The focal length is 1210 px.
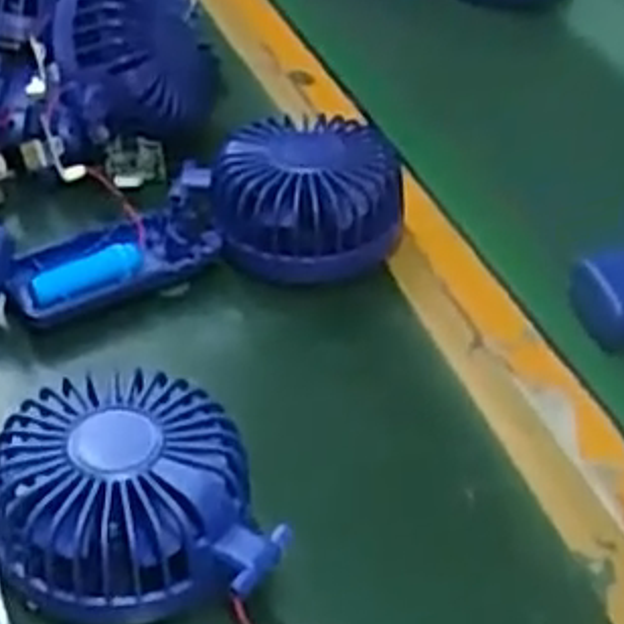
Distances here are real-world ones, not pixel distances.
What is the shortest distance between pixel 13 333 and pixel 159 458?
0.16 m

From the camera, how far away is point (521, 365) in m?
0.49

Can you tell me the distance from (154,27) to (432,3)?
0.30 meters

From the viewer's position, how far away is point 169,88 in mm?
577

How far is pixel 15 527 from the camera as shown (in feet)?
1.25

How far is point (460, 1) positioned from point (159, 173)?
1.083 feet

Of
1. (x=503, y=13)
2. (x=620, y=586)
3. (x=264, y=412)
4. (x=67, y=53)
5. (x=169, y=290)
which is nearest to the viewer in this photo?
(x=620, y=586)

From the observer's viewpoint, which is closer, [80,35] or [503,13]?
[80,35]

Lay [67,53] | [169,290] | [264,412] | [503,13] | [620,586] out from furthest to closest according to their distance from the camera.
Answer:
[503,13], [67,53], [169,290], [264,412], [620,586]

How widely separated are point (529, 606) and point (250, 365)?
15.7 centimetres

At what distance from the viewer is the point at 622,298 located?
1.683 feet

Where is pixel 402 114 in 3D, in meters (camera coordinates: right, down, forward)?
(0.067, -0.147, 0.901)

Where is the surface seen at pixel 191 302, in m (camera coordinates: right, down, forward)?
(-0.052, -0.004, 0.520)

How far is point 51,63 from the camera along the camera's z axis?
0.58 meters

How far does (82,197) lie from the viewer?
0.58 m

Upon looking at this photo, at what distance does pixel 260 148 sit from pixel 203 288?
68mm

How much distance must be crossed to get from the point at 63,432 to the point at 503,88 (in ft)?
1.86

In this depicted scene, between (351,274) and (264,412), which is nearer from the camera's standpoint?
(264,412)

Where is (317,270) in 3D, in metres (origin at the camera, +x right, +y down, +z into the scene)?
(0.002, -0.018, 0.527)

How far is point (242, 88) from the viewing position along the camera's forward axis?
69.5 cm

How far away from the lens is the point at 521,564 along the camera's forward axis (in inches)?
16.08

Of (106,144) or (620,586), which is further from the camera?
(106,144)

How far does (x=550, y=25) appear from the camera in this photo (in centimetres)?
83.3
